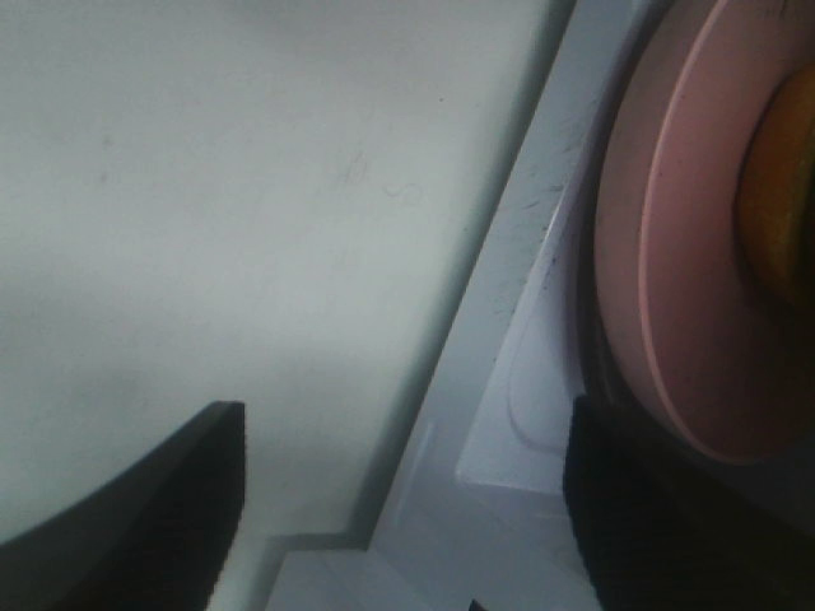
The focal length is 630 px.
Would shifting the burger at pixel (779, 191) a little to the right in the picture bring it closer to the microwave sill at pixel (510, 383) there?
No.
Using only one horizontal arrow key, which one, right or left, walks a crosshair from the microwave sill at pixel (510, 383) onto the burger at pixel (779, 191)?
Right.
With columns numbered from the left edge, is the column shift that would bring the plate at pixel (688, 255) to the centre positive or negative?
Negative.
